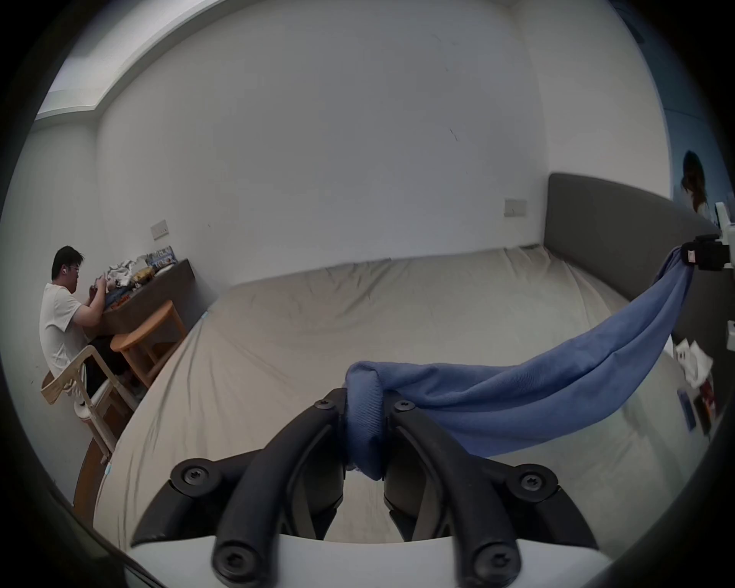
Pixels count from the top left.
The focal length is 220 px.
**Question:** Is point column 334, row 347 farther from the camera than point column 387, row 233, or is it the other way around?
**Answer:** point column 387, row 233

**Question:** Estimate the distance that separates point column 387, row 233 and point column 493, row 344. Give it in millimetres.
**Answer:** 748

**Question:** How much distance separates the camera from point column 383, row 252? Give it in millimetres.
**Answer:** 1115

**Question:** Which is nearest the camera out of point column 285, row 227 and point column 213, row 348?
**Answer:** point column 213, row 348

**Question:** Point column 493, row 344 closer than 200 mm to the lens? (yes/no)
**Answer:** no

